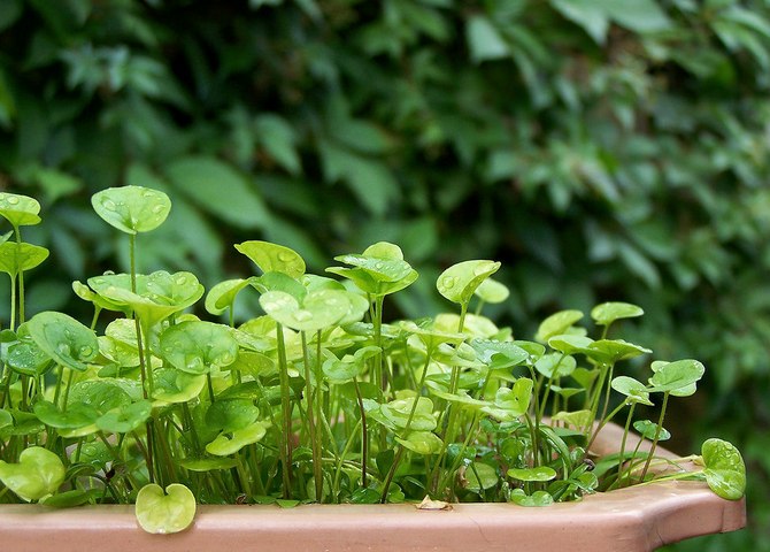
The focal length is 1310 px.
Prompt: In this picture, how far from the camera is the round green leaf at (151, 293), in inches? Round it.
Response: approximately 15 in

